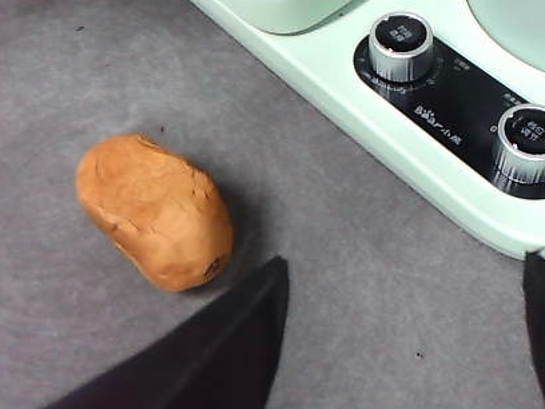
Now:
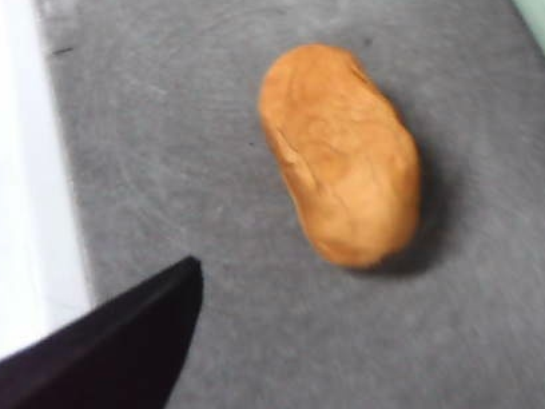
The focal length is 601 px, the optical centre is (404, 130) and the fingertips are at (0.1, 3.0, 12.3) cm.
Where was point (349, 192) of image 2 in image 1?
[165, 225]
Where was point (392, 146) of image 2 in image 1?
[190, 183]
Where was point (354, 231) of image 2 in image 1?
[179, 251]
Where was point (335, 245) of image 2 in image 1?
[170, 270]
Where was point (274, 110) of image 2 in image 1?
[89, 192]
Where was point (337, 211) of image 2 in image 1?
[160, 242]
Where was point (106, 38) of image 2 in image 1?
out of view
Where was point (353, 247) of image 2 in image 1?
[183, 265]
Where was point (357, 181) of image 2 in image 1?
[169, 215]
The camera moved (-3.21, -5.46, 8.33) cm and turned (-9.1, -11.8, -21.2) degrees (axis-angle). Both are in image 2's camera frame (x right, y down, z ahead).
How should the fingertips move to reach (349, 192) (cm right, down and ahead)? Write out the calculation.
Match in image 1: (165, 225)
Lens distortion: small
With the camera's turn undone = (165, 225) rotated by (9.1, 11.8, 21.2) degrees = (297, 63)
Disparity in y = 63 − 192 = -129 px
Pixels from centre = 63 − 130 = -67 px
Depth = (focal length × move down − pixels from centre × move ahead) ÷ disparity = (601 × (-5.46) − (-67) × 8.33) ÷ (-129) = (-3281.46 − (-558.11)) ÷ (-129) = -2723.35 ÷ (-129) = 21.1 cm
Right of the camera = (x − centre x) × depth ÷ focal length = (349 − 404) × 21.1 ÷ 601 = -1.9 cm
Down from the camera = (y − centre y) × depth ÷ focal length = (192 − 130) × 21.1 ÷ 601 = 2.2 cm
From the fingertips = (right, down, depth) − fingertips = (-1.9, 2.2, 21.1) − (0.1, 3.0, 12.3) = (-2.0, -0.8, 8.8) cm
Would the fingertips close on that exact spot? no
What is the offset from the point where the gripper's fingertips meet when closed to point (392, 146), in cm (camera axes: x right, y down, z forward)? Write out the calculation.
Match in image 1: (190, 183)
Lens distortion: small
With the camera's turn undone = (190, 183) rotated by (9.1, 11.8, 21.2) degrees = (331, 33)
Disparity in y = 33 − 146 = -113 px
Pixels from centre = 33 − 130 = -97 px
Depth = (focal length × move down − pixels from centre × move ahead) ÷ disparity = (601 × (-5.46) − (-97) × 8.33) ÷ (-113) = (-3281.46 − (-808.01)) ÷ (-113) = -2473.45 ÷ (-113) = 21.9 cm
Right of the camera = (x − centre x) × depth ÷ focal length = (392 − 404) × 21.9 ÷ 601 = -0.4 cm
Down from the camera = (y − centre y) × depth ÷ focal length = (146 − 130) × 21.9 ÷ 601 = 0.6 cm
From the fingertips = (right, down, depth) − fingertips = (-0.4, 0.6, 21.9) − (0.1, 3.0, 12.3) = (-0.5, -2.4, 9.6) cm
Would the fingertips close on that exact spot? no
